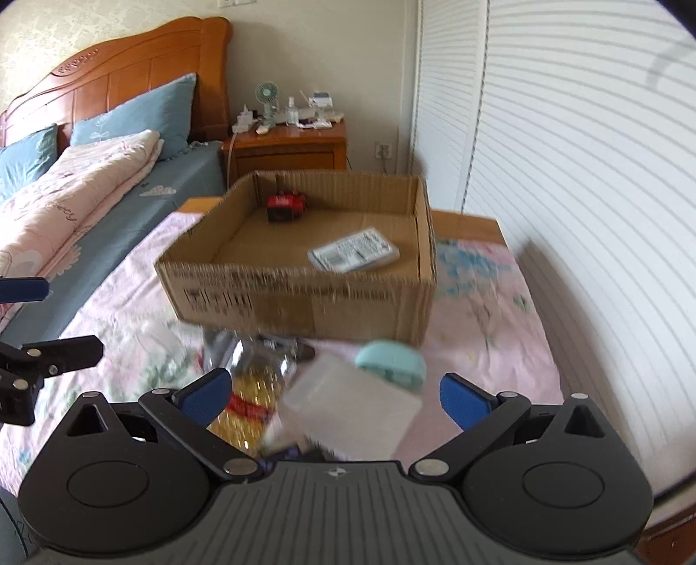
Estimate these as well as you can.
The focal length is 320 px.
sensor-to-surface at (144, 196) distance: 32 inches.
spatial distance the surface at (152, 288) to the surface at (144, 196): 25 inches.
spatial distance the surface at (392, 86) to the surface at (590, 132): 48 inches.
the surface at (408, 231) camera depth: 17 inches.
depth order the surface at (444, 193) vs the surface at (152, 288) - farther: The surface at (444, 193).
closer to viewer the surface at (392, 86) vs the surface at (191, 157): The surface at (191, 157).
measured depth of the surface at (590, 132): 12 inches.
